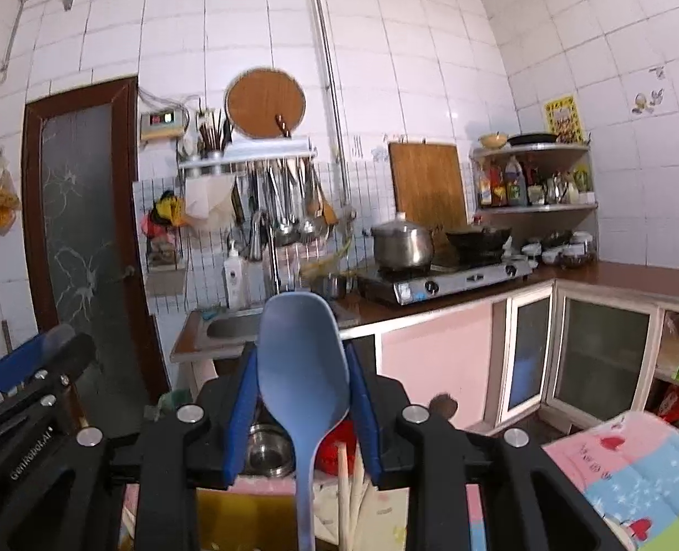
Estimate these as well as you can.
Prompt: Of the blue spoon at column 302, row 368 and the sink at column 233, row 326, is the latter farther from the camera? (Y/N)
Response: Y

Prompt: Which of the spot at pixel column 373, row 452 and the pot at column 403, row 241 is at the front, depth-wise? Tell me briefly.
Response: the spot at pixel column 373, row 452

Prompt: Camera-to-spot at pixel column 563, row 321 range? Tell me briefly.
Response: I'd estimate 1.26 m.

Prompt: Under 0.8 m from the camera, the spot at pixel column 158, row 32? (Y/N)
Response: N

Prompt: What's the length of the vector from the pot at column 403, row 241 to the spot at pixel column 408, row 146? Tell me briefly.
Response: The distance is about 0.66 m.

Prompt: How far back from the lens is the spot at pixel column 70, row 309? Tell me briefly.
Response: Roughly 1.21 m.

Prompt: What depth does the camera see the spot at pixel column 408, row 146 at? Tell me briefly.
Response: 1.62 m from the camera.

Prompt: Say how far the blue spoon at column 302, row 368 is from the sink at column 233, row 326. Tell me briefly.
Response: Close to 1.05 m.

